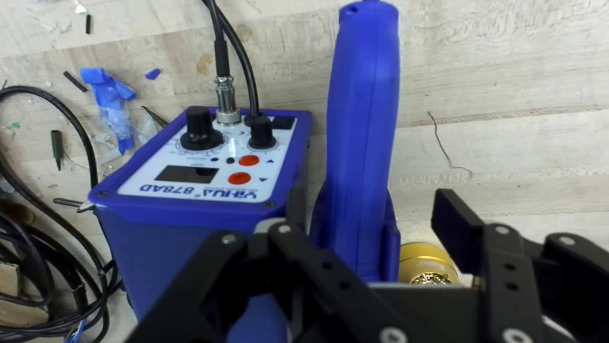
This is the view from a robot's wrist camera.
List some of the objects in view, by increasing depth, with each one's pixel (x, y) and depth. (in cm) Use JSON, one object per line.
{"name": "blue soldering station", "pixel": [210, 170], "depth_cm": 19.5}
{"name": "black plastic piece", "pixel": [261, 128], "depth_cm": 21.4}
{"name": "black plastic piece", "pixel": [201, 135], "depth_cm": 21.5}
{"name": "black plastic piece", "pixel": [221, 53], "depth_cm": 23.1}
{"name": "black cable", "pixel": [222, 67], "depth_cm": 23.5}
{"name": "black cable", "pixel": [240, 52], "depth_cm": 24.4}
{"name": "black plastic piece", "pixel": [279, 122], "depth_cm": 25.2}
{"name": "gold tin", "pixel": [420, 263], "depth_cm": 30.5}
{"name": "black plastic piece", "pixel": [56, 135], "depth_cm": 31.0}
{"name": "black cable", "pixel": [91, 292], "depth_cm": 40.2}

